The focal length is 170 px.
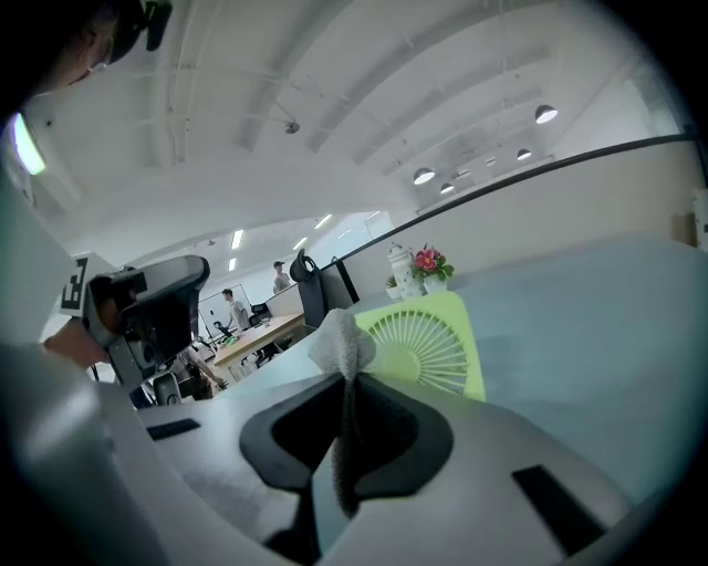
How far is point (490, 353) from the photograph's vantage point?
184 mm

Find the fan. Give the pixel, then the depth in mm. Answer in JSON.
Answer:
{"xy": [427, 343], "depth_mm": 141}

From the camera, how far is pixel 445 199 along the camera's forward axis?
518.7cm

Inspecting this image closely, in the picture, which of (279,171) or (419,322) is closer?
(419,322)

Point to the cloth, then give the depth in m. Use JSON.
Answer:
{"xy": [342, 345], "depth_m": 0.111}

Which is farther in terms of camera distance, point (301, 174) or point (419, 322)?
point (301, 174)

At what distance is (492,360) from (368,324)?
172 mm

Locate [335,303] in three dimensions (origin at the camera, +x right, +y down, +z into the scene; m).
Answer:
(-0.122, 0.099, 1.075)

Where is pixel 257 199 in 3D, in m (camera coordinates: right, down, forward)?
(-1.493, -1.363, 2.180)

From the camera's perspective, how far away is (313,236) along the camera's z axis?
530.3cm

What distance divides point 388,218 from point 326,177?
247.8 cm

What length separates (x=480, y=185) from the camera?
4.117 metres

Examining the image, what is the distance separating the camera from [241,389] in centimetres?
37.7

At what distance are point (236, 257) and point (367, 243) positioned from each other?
513.9 centimetres

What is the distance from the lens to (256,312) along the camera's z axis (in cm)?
226.2

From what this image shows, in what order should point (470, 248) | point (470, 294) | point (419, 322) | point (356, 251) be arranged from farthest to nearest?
point (356, 251) → point (470, 248) → point (470, 294) → point (419, 322)

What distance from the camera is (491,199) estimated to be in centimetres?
40.0

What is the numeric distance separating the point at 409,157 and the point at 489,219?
532.9cm

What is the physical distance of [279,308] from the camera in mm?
1865
